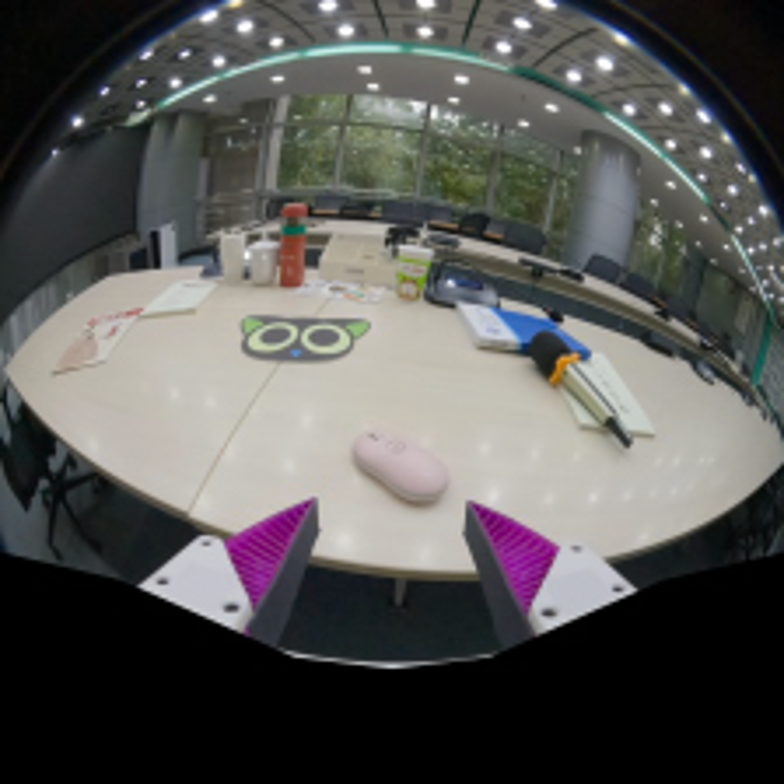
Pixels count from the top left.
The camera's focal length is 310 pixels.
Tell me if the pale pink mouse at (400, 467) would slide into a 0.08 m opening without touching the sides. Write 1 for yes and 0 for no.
1
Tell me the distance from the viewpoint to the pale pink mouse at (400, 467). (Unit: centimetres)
Roughly 28.1 cm
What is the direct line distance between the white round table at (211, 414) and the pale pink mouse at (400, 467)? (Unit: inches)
Roughly 9.5 in
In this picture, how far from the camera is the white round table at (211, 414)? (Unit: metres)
Roughly 0.333 m
